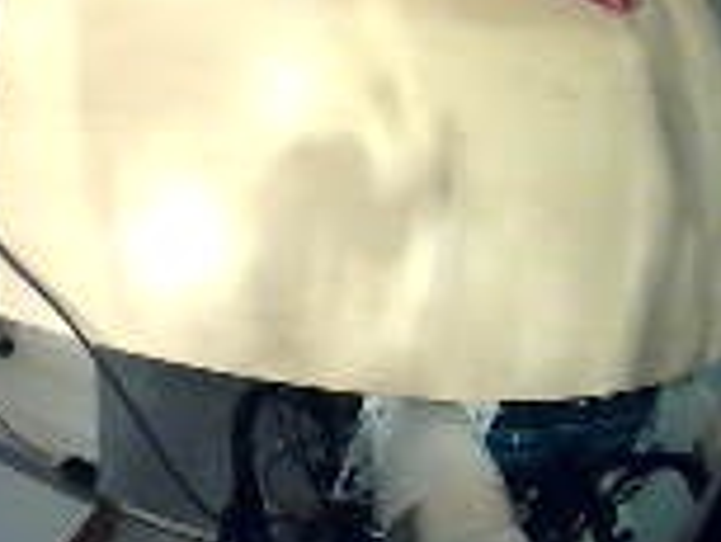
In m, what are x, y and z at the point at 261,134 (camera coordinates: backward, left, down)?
(-0.231, 0.061, -0.094)

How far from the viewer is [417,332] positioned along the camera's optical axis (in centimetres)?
28.4

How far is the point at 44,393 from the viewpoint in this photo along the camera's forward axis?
979mm

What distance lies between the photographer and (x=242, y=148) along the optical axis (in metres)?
0.230

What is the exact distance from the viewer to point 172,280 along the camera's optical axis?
0.798 feet

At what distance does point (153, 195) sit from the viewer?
8.86 inches

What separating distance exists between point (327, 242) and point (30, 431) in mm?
1690

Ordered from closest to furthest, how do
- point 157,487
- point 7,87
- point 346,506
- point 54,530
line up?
point 7,87
point 346,506
point 157,487
point 54,530

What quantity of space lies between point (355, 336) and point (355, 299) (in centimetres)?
2.9

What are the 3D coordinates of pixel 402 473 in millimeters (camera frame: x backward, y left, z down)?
(-282, -48, 154)

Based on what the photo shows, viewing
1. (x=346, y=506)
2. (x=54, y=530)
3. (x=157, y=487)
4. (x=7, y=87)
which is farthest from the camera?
(x=54, y=530)

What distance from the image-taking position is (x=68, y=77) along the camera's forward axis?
0.187 metres

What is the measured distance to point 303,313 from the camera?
26.6 centimetres

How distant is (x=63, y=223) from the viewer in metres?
0.215

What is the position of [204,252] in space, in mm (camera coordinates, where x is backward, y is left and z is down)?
(-243, 109, -13)

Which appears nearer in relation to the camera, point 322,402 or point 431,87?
point 431,87

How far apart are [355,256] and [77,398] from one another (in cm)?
135.3

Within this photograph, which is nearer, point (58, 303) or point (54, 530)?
point (58, 303)

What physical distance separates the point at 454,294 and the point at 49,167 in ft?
1.108

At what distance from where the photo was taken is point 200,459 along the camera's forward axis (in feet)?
1.469

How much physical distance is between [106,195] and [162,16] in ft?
0.495

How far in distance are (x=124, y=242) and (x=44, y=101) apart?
148 mm
